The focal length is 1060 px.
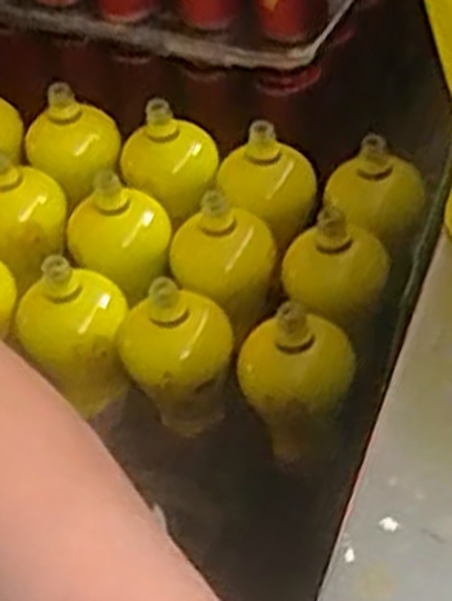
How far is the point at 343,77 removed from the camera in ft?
5.128

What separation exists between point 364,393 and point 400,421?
616 mm

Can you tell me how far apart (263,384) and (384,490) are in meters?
0.566

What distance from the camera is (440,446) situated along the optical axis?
1.462ft

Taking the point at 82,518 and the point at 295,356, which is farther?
the point at 295,356

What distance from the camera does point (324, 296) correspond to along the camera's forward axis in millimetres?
1087

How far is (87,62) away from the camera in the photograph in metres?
1.397

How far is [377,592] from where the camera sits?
0.399 meters

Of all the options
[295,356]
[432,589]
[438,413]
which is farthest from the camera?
[295,356]

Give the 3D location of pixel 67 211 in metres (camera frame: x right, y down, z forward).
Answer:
(-0.176, -0.098, 1.214)

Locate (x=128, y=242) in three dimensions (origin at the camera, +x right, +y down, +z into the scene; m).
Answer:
(-0.104, -0.061, 1.168)

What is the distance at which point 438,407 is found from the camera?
46.0 centimetres

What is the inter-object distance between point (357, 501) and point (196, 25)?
93.9cm

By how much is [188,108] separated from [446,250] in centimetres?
85.4

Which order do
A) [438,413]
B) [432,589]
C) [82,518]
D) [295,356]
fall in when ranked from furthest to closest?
[295,356] → [438,413] → [432,589] → [82,518]

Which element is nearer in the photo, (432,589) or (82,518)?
(82,518)

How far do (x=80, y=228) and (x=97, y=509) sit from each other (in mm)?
862

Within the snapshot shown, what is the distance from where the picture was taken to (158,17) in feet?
4.254

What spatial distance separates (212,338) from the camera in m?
1.044

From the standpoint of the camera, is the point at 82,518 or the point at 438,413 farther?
the point at 438,413

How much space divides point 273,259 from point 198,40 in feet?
1.007

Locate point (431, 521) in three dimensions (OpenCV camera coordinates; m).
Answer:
(0.083, 0.089, 0.420)

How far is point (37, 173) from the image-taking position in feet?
4.037
